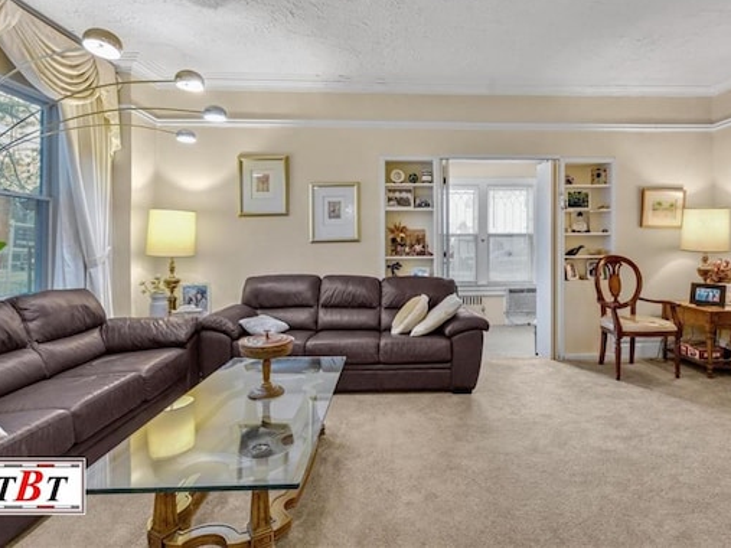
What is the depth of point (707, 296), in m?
3.97
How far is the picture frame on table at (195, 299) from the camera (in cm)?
423.0
